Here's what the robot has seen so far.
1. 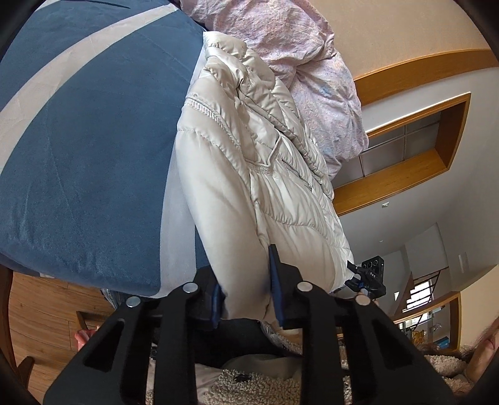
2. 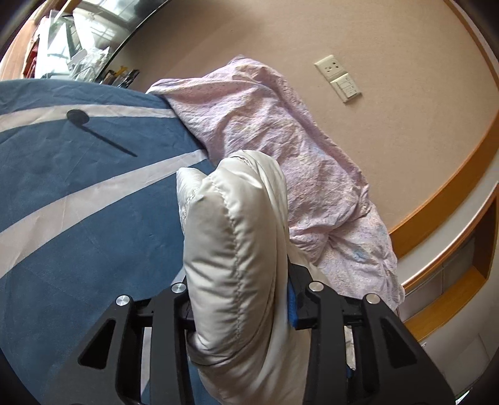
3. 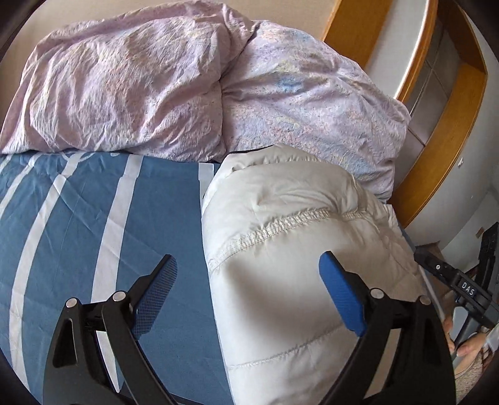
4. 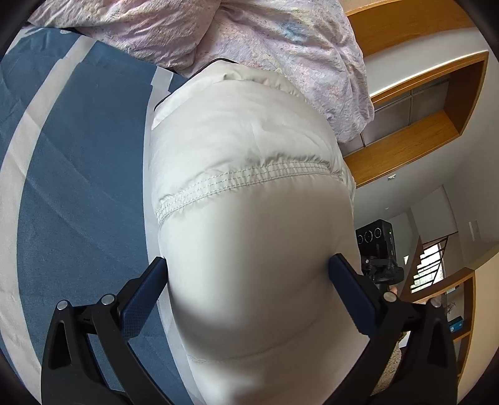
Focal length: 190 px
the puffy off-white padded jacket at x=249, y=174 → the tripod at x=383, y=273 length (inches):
10.9
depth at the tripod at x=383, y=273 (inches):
9.0
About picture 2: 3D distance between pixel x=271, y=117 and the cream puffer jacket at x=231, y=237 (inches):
17.4
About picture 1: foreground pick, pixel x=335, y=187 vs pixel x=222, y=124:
pixel x=222, y=124
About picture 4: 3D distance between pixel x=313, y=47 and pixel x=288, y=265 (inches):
14.8
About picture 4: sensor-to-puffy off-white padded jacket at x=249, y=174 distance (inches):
3.8
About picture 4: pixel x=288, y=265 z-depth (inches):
3.7
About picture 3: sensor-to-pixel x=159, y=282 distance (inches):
3.4
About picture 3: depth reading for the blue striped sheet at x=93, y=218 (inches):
7.5
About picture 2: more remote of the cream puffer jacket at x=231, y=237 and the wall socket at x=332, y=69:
wall socket
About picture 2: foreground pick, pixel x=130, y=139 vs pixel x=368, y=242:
pixel x=130, y=139
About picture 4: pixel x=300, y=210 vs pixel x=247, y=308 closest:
pixel x=247, y=308
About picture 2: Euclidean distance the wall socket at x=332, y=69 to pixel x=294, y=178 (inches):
17.3
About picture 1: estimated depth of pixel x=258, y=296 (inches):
3.9
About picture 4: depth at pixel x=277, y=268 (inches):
3.6
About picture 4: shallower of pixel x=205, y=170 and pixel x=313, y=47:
pixel x=205, y=170
